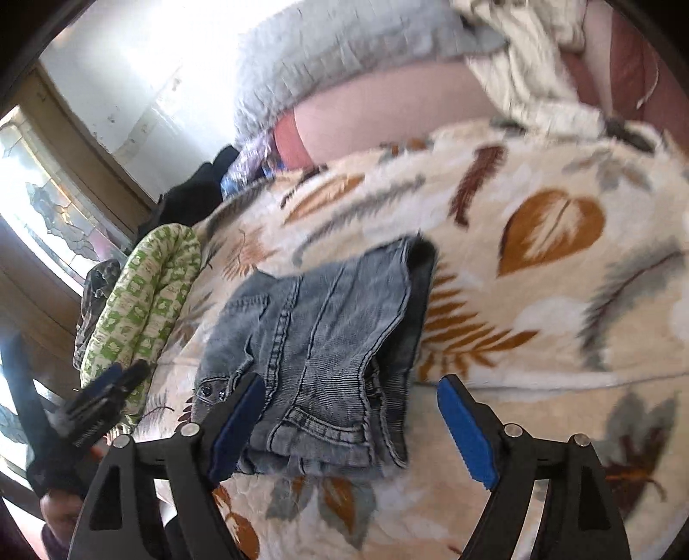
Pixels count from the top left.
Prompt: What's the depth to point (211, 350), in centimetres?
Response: Approximately 25.5 cm.

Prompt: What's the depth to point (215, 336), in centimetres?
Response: Approximately 26.6 cm.

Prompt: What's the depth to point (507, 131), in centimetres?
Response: Approximately 34.8 cm.

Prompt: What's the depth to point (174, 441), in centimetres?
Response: Approximately 6.1 cm.

